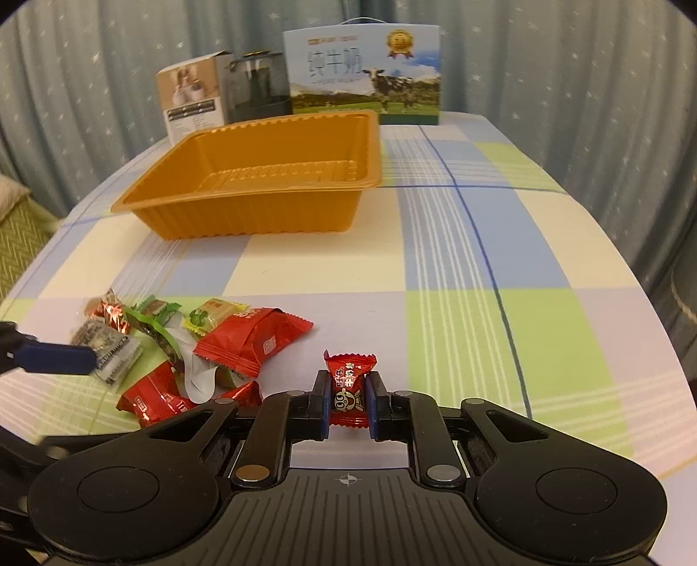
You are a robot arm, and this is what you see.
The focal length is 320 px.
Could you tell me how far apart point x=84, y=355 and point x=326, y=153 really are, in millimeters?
363 millimetres

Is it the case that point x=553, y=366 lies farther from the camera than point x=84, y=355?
Yes

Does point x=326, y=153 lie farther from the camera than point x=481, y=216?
Yes

